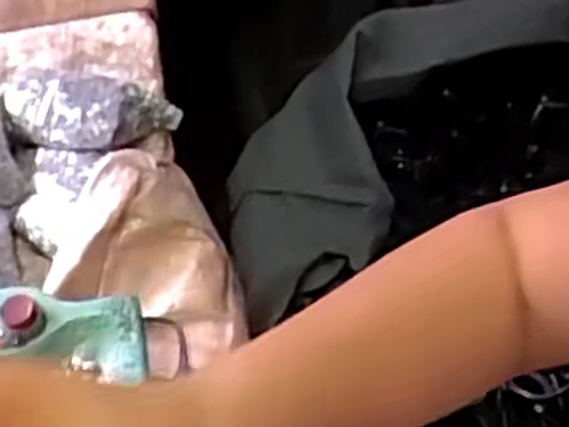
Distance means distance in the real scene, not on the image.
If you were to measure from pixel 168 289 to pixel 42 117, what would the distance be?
16.6 centimetres

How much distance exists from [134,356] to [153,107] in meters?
0.240

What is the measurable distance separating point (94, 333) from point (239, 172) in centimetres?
52.6

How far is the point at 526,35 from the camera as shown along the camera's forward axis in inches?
42.55

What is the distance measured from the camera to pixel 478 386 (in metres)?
0.433

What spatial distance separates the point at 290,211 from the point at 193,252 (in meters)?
0.350

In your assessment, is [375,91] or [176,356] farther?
[375,91]

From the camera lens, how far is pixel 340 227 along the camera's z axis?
919 millimetres

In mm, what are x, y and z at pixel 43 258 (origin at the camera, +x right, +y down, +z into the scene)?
(-158, 30, 598)

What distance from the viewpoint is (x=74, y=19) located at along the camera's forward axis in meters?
0.748

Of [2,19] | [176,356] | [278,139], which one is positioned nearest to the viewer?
[176,356]

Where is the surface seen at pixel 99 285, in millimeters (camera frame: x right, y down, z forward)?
(-114, 45, 564)

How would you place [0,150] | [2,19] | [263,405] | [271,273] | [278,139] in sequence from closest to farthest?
1. [263,405]
2. [0,150]
3. [2,19]
4. [271,273]
5. [278,139]

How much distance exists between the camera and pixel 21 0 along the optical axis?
802 millimetres

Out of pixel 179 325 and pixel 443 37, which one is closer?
pixel 179 325

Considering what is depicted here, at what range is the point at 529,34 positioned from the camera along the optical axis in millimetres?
1077

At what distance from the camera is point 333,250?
0.908m

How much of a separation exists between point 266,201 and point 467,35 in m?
0.318

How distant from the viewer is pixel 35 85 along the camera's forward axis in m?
0.647

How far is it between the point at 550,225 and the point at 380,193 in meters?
0.519

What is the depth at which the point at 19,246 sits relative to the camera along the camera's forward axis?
1.983ft

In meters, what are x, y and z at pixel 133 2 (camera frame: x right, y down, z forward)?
(-0.128, -0.178, 0.773)

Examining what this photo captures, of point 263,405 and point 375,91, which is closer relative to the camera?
point 263,405
